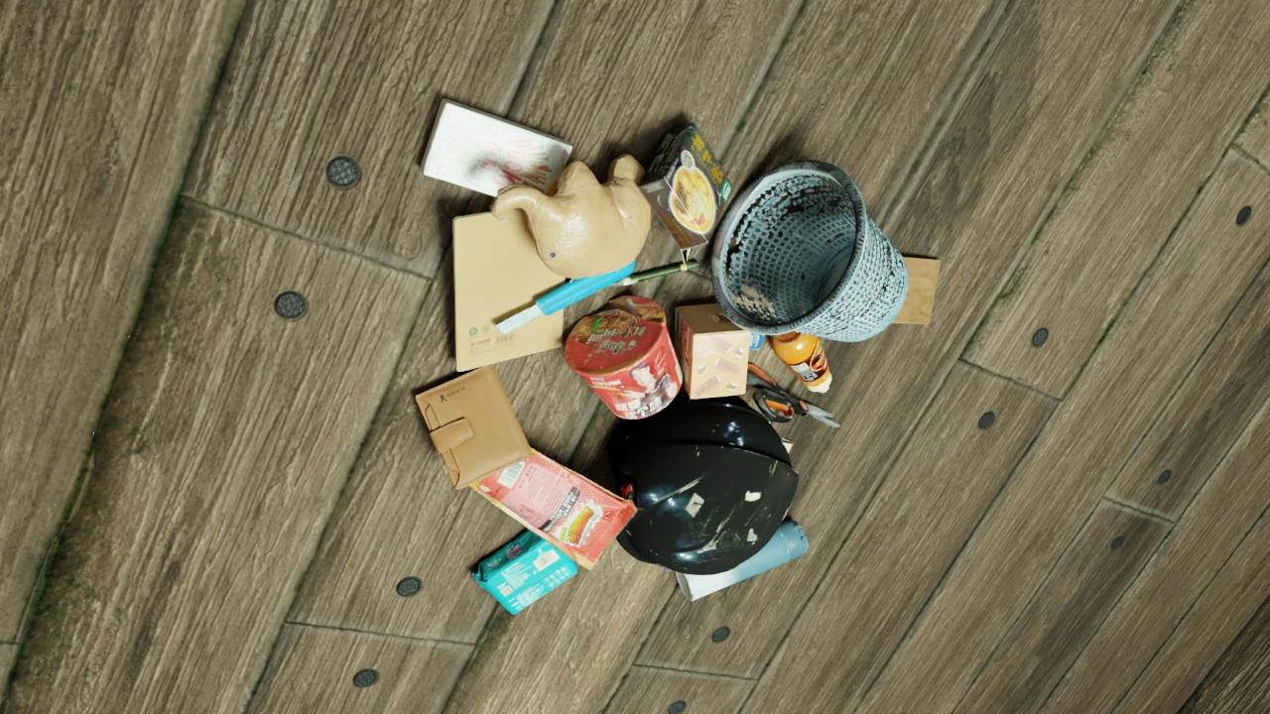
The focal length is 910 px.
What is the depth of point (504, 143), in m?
1.025
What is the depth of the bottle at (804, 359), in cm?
132.9
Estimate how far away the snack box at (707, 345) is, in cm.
120.5
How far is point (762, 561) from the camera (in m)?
1.424
